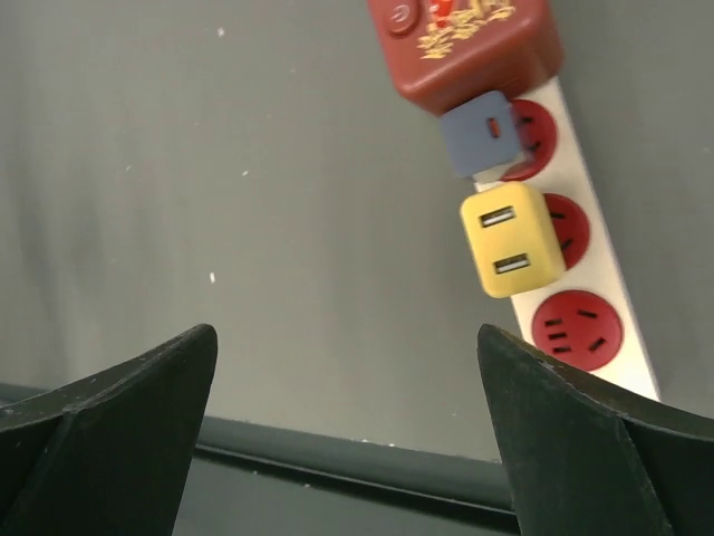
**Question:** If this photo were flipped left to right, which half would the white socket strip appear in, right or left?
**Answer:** left

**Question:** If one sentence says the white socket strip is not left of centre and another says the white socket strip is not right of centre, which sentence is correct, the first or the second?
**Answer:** the first

